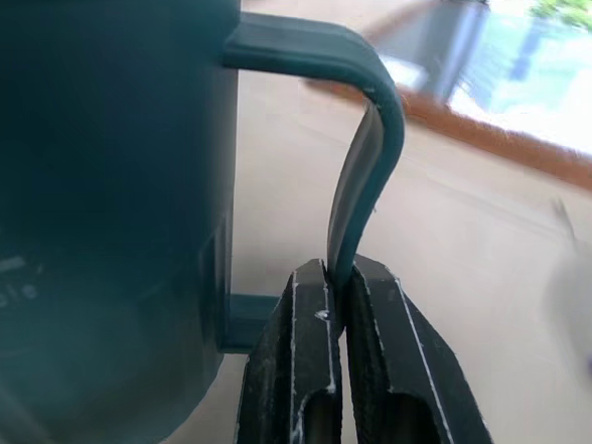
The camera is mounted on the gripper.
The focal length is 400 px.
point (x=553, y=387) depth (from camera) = 126 millimetres
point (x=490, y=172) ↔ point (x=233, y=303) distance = 172 millimetres
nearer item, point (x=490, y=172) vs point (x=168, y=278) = Point (x=168, y=278)
